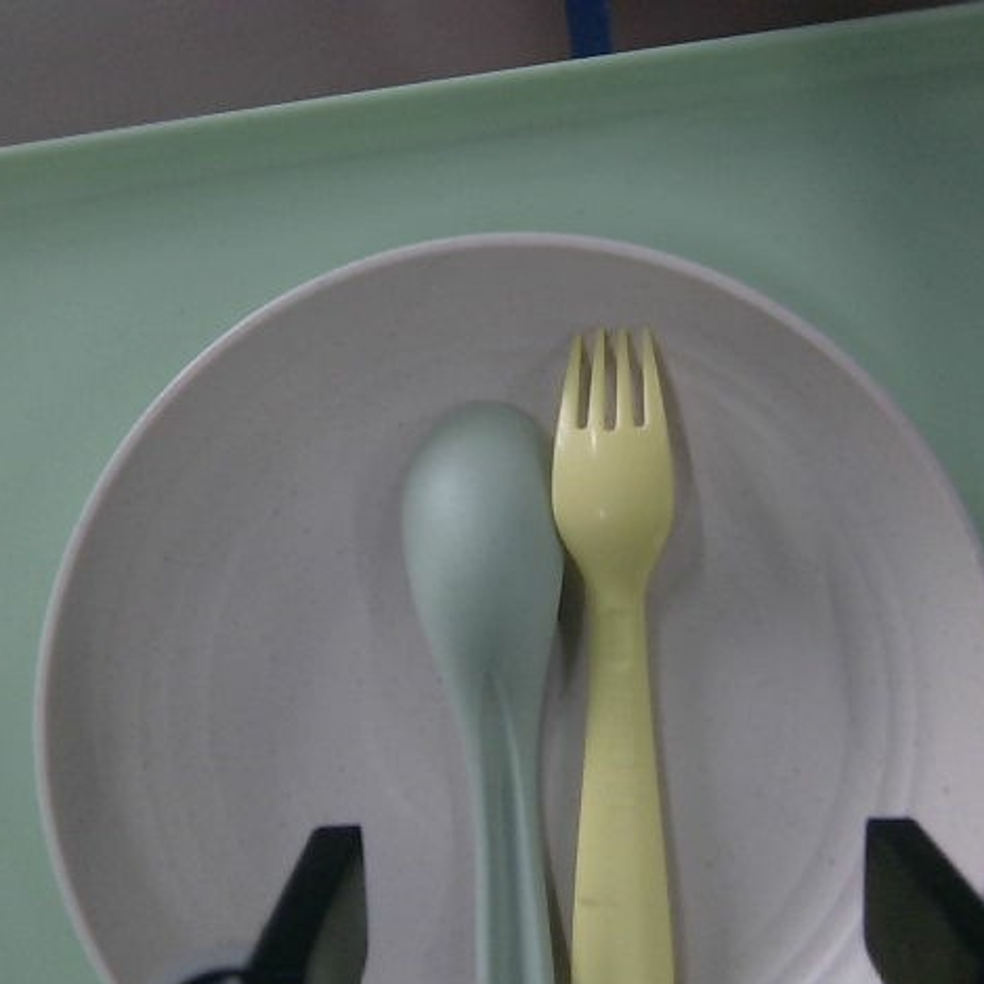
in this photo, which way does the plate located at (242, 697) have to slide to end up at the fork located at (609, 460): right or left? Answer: Right.
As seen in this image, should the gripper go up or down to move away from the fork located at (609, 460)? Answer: Down.
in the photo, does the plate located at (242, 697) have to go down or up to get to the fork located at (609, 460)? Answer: Up.
